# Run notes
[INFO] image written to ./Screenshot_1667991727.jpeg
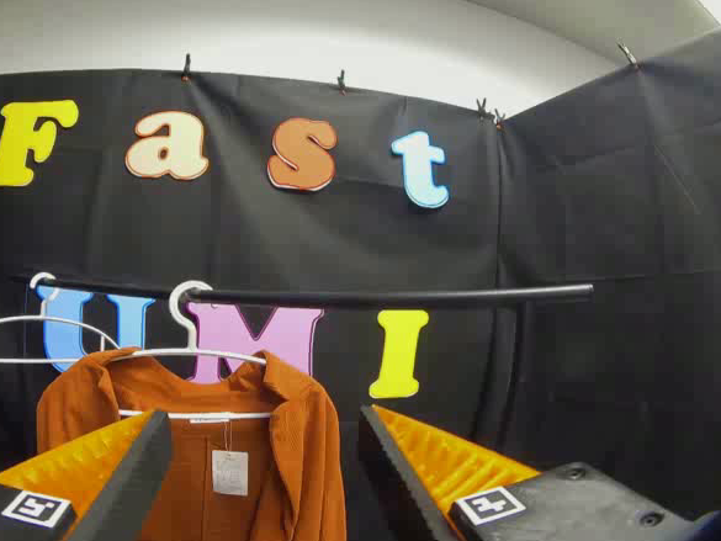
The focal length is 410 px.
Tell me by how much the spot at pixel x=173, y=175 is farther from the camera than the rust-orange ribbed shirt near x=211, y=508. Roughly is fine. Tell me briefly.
It's 47 centimeters farther away.
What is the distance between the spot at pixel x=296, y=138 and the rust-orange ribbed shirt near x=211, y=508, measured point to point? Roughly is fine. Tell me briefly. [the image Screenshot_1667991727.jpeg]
Around 103 centimeters, point to point.
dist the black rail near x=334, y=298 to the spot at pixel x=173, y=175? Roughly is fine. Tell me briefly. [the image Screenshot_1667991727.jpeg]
Around 78 centimeters.
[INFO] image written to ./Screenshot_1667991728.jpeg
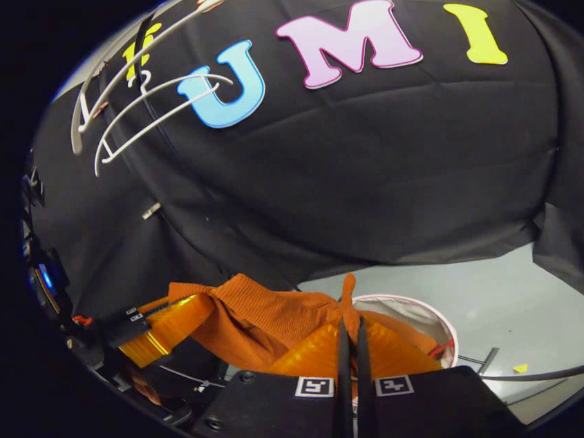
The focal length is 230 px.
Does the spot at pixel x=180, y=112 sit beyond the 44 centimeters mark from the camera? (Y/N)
Y
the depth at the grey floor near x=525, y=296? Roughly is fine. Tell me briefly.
54 centimeters from the camera.
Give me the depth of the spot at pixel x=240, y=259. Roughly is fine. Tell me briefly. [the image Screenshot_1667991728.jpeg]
The spot at pixel x=240, y=259 sits about 115 centimeters away.
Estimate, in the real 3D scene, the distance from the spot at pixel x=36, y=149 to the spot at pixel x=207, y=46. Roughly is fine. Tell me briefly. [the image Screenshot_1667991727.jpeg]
Roughly 102 centimeters in a straight line.
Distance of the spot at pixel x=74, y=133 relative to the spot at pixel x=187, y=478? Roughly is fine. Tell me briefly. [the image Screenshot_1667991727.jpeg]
Around 100 centimeters.
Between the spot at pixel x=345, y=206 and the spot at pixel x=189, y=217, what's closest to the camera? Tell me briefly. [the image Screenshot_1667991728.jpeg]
Looks like the spot at pixel x=345, y=206.
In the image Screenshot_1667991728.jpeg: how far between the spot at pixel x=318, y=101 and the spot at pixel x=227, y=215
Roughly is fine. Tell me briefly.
Straight line: 66 centimeters.
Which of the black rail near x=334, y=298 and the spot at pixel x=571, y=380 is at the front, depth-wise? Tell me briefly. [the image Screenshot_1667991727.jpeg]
It looks like the black rail near x=334, y=298 is nearer.
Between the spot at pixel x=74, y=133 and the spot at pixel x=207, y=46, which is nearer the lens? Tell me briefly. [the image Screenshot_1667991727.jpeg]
The spot at pixel x=74, y=133 is the nearer one.
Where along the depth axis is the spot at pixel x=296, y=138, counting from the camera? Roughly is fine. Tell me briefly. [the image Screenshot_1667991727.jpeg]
It's 106 centimeters away.
